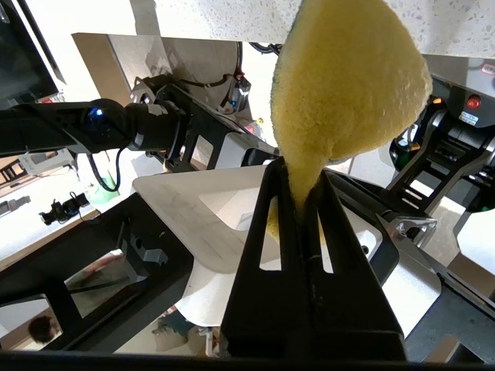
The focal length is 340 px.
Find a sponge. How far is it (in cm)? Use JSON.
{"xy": [344, 83], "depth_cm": 10.6}
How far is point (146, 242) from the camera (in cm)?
26.3
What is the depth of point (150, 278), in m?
0.242
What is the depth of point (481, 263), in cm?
97.1
